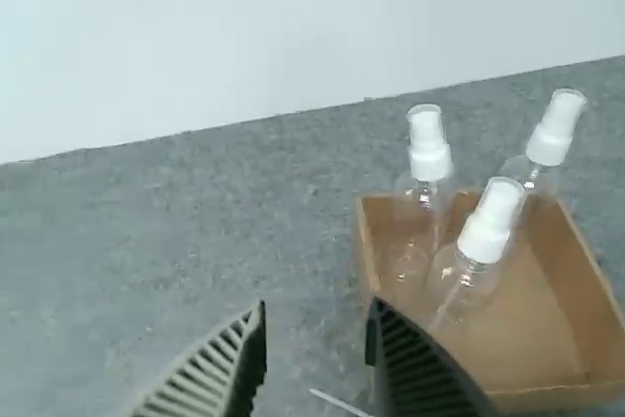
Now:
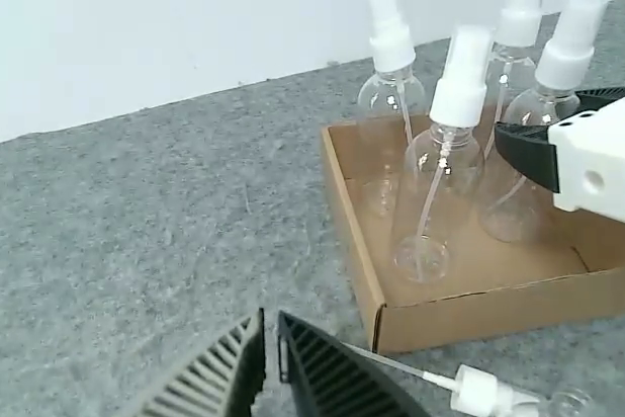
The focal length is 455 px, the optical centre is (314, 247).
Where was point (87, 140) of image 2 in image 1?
[131, 162]
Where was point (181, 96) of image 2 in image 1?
[219, 117]
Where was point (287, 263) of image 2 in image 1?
[314, 321]
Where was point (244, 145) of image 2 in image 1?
[278, 185]
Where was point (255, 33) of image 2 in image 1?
[296, 64]
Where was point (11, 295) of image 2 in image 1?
[68, 325]
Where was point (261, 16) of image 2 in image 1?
[303, 50]
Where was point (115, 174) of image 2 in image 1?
[158, 205]
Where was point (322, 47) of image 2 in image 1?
[359, 77]
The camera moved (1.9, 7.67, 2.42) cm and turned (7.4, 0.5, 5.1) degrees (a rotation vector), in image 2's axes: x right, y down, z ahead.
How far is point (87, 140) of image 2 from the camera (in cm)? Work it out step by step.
Match in image 1: (131, 162)
Lens distortion: small
With the camera's turn undone = (131, 162) rotated by (-7.4, -0.5, -5.1) degrees = (125, 238)
Shift in y = 238 − 140 = 98 px
Pixels from centre = 238 − 247 = -9 px
Depth = (focal length × move down − pixels from centre × move ahead) ÷ shift = (455 × 7.67 − (-9) × 2.42) ÷ 98 = (3489.85 − (-21.78)) ÷ 98 = 3511.63 ÷ 98 = 35.8 cm
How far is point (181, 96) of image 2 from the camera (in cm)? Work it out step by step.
Match in image 1: (219, 117)
Lens distortion: small
With the camera's turn undone = (219, 117) rotated by (-7.4, -0.5, -5.1) degrees = (209, 187)
Shift in y = 187 − 96 = 91 px
Pixels from centre = 187 − 247 = -60 px
Depth = (focal length × move down − pixels from centre × move ahead) ÷ shift = (455 × 7.67 − (-60) × 2.42) ÷ 91 = (3489.85 − (-145.2)) ÷ 91 = 3635.05 ÷ 91 = 39.9 cm
